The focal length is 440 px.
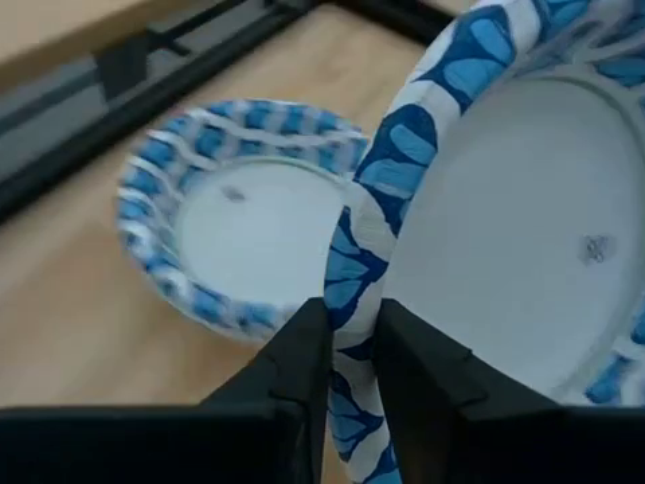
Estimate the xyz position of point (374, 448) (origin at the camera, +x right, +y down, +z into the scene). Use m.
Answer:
(0.012, 0.048, 0.101)

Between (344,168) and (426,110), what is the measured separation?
0.730 ft

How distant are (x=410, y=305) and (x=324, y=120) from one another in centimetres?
20.5

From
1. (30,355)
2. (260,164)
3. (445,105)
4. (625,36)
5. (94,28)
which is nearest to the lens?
(445,105)

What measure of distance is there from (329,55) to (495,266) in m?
0.39

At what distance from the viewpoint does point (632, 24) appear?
0.13 metres

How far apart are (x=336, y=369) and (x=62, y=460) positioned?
0.216ft

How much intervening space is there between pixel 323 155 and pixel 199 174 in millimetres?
87

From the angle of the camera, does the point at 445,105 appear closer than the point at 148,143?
Yes

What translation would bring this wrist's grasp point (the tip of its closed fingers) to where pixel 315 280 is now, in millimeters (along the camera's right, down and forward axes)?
(-15, 6, 181)

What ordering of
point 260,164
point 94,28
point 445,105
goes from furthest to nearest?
point 94,28
point 260,164
point 445,105

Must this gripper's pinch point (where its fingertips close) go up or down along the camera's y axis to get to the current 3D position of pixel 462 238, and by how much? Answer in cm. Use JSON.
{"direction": "up", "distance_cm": 2.1}

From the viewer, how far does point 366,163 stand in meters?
0.09

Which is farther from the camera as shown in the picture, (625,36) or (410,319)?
(625,36)

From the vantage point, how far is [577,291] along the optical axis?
0.17 meters

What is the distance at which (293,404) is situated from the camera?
5.8 centimetres

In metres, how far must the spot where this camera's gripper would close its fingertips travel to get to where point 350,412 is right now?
0.02

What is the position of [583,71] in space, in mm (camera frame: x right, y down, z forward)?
(83, -54, 137)

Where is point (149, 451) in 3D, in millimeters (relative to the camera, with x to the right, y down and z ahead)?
(-14, 17, 35)

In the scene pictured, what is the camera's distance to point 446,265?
0.14 m

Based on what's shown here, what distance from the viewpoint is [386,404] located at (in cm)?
9.3

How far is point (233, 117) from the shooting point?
293mm

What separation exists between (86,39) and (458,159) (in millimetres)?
365

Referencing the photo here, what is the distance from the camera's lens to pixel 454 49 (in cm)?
9.2

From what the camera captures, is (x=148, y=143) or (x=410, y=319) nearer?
(x=410, y=319)

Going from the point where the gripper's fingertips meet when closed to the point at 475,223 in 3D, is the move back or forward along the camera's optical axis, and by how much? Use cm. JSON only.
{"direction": "forward", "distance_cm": 2.9}

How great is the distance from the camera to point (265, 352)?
0.249 ft
